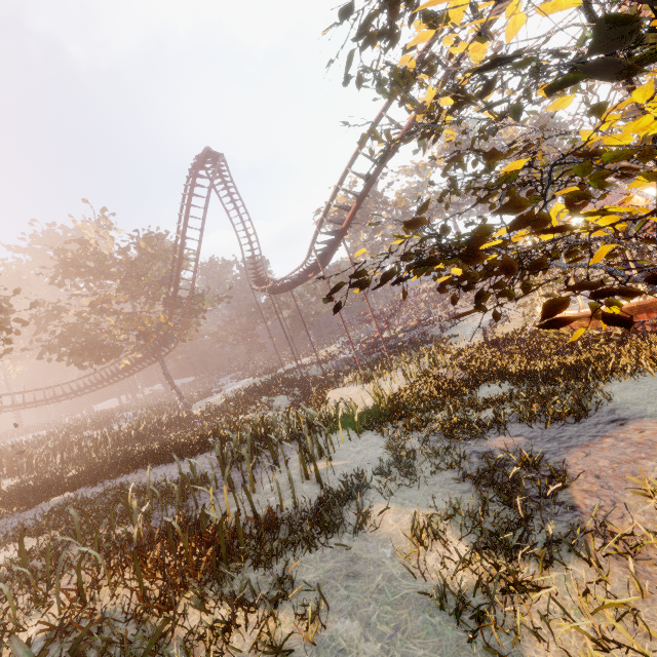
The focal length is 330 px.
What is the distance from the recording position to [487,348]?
18641 mm

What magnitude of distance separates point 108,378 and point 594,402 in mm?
43254

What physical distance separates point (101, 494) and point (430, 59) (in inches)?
558

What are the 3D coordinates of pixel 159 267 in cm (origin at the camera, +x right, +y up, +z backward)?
(-1706, 617, -3319)

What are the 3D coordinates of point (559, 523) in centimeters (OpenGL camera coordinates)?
(292, -246, -415)

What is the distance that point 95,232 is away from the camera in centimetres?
3450

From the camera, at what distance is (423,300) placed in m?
58.3

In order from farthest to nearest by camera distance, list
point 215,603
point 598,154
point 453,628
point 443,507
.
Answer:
1. point 443,507
2. point 215,603
3. point 453,628
4. point 598,154

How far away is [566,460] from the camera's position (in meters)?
5.33

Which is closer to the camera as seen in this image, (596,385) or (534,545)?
(534,545)

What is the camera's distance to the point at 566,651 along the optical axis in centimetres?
261

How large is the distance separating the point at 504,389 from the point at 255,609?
9974mm

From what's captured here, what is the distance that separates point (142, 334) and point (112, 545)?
2608cm

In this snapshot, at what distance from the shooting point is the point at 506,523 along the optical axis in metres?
4.40

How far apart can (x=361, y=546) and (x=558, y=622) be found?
7.65 ft

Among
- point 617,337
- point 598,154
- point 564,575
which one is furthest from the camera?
point 617,337

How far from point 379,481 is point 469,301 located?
153 feet

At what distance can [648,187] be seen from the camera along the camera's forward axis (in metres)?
11.2

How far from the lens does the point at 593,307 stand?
2104 millimetres

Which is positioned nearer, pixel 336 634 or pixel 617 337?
pixel 336 634

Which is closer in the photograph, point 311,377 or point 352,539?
point 352,539

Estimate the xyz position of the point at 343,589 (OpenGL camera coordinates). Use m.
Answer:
(0.18, -3.09, -3.89)

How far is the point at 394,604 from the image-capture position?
11.6 ft
